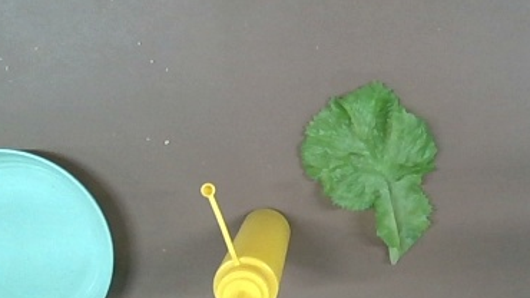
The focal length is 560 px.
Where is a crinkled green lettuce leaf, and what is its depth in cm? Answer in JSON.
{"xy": [373, 152], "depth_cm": 52.3}
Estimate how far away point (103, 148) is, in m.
0.53
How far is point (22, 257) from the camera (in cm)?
54.4
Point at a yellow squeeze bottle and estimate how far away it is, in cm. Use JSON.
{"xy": [255, 264], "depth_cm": 40.7}
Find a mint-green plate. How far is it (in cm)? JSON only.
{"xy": [7, 251], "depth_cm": 54.3}
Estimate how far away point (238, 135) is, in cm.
53.0
